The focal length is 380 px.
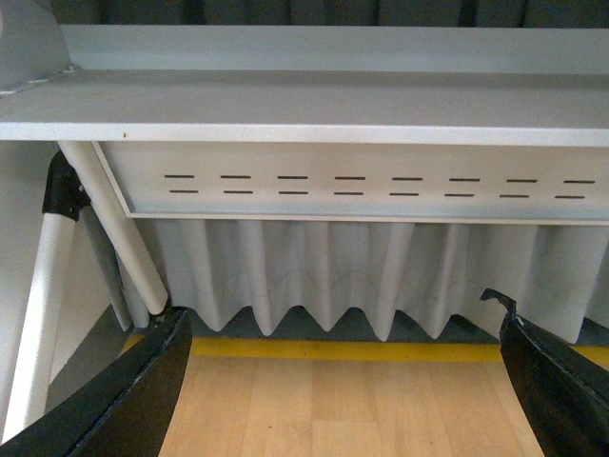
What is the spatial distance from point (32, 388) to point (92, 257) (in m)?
0.32

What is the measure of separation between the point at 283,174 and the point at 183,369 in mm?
523

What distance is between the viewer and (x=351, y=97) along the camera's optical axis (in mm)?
482

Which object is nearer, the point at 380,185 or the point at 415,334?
the point at 380,185

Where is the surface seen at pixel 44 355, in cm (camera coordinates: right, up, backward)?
(-33.7, -15.8, -48.8)

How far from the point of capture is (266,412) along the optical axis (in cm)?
69.3

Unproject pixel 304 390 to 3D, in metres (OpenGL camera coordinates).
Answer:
(0.000, -0.303, -0.731)

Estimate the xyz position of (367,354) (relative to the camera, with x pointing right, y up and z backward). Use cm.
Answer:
(13.5, -25.6, -80.5)

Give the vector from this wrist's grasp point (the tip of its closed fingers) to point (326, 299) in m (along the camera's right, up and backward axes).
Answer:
(0.037, -0.112, -0.674)

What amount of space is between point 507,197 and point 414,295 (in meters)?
0.29

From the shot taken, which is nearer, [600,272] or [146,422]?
[146,422]

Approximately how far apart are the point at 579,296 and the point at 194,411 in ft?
2.43

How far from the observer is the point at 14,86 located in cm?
46.2

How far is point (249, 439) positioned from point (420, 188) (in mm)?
510

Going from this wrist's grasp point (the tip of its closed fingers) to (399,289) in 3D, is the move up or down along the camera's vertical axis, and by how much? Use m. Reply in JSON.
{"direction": "down", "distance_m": 0.088}

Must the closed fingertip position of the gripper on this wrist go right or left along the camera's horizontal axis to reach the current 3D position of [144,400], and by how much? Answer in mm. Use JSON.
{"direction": "left", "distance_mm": 41}

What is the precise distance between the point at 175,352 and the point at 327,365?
74.0 centimetres

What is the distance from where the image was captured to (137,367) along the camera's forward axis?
7.6 centimetres

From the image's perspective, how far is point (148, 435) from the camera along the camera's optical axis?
0.260ft

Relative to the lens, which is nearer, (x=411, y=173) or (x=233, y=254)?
(x=411, y=173)

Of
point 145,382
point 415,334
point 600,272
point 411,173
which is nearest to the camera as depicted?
point 145,382

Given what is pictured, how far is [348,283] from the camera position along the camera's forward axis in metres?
0.79

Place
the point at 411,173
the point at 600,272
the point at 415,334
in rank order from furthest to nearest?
the point at 415,334, the point at 600,272, the point at 411,173

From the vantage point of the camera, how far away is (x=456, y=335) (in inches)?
32.68

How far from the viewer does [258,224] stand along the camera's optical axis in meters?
0.68

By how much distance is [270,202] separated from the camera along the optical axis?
2.100 ft

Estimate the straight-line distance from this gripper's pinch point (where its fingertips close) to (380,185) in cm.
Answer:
53.4
